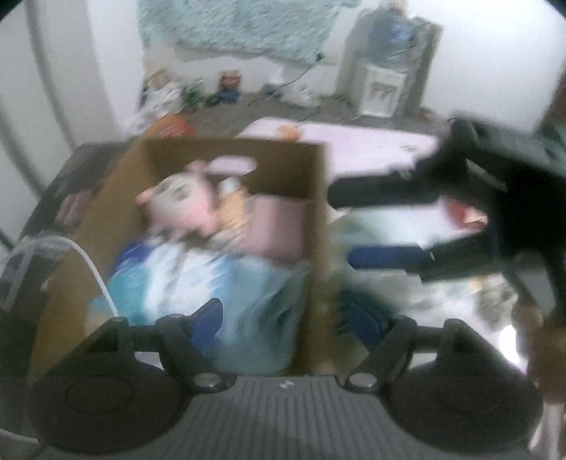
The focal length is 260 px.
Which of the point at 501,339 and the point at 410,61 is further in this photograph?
the point at 410,61

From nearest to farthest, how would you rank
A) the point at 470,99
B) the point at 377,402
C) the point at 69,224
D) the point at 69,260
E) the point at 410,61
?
1. the point at 377,402
2. the point at 69,260
3. the point at 69,224
4. the point at 410,61
5. the point at 470,99

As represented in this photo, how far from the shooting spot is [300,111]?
1484 mm

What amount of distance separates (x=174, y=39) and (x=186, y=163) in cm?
152.4

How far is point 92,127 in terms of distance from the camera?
108.7 cm

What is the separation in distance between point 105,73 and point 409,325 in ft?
5.083

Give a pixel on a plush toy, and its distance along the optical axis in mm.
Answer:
(180, 209), 341 mm

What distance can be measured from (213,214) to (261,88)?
1570 millimetres

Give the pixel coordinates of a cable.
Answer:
(95, 272)

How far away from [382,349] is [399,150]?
59.7 cm

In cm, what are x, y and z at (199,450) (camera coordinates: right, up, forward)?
(-1.6, -4.0, 3.7)

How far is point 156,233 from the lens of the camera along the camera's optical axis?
36.2 centimetres

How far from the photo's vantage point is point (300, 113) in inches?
57.92

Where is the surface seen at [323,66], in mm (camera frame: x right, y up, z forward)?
(250, 1166, 1454)

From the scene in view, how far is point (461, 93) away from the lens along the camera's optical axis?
140.6cm

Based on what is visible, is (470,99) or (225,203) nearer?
(225,203)

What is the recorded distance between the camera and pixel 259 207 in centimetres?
39.1

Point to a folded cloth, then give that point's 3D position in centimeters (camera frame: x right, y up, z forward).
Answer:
(276, 226), at (-1.3, 2.3, 37.2)

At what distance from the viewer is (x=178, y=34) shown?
1166mm

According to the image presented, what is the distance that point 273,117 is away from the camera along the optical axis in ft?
4.671
